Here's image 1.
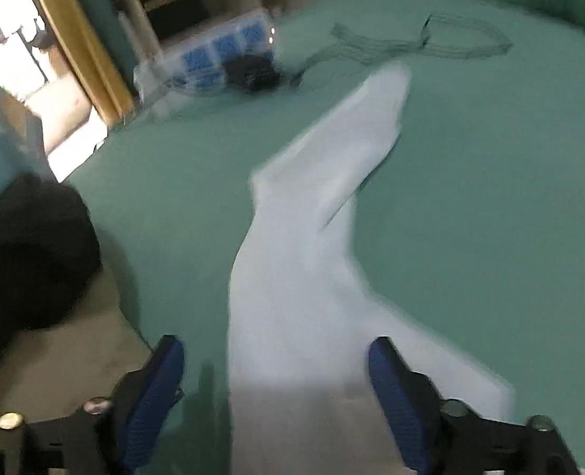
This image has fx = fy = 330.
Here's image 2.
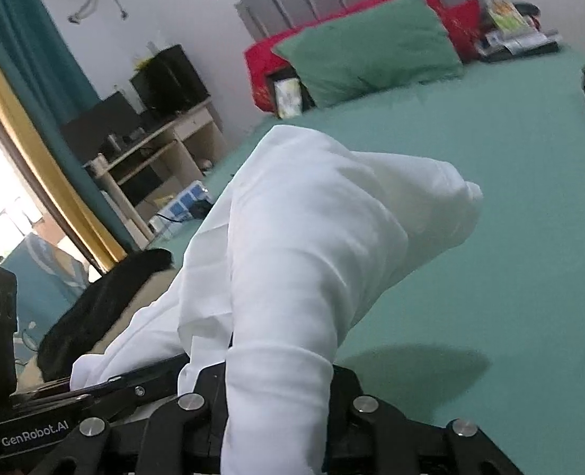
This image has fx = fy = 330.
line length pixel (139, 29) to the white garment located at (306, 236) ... 2.428m
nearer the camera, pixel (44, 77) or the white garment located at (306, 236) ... the white garment located at (306, 236)
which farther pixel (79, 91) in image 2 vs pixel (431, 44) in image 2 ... pixel (79, 91) in image 2
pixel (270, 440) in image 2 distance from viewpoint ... 0.058m
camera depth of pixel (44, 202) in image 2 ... 1.421m
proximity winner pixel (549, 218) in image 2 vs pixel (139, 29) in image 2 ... pixel (549, 218) in image 2
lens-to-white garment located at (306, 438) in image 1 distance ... 0.106m
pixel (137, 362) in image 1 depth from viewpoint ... 0.136m
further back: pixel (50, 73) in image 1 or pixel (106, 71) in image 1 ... pixel (50, 73) in image 1
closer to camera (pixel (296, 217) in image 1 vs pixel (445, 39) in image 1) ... pixel (296, 217) in image 1
